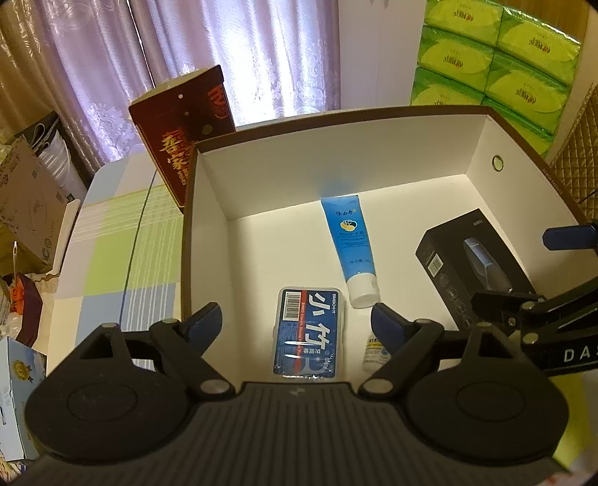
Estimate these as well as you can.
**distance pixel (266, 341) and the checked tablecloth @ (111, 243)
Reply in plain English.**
distance from pixel (266, 341) to the checked tablecloth @ (111, 243) is roughly 26 centimetres

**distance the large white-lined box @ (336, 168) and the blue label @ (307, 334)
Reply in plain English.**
distance from the large white-lined box @ (336, 168) to the blue label @ (307, 334) is roughly 18 centimetres

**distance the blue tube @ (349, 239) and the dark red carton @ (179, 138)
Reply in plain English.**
distance from the blue tube @ (349, 239) to the dark red carton @ (179, 138) is roughly 21 centimetres

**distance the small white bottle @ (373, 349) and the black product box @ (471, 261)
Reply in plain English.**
distance from the small white bottle @ (373, 349) to the black product box @ (471, 261) is roughly 12 centimetres

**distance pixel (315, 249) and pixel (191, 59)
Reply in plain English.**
distance from pixel (315, 249) to pixel (191, 59) is roughly 117 centimetres

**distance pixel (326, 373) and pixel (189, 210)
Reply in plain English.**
distance from pixel (326, 373) to pixel (189, 210) is roughly 16 centimetres

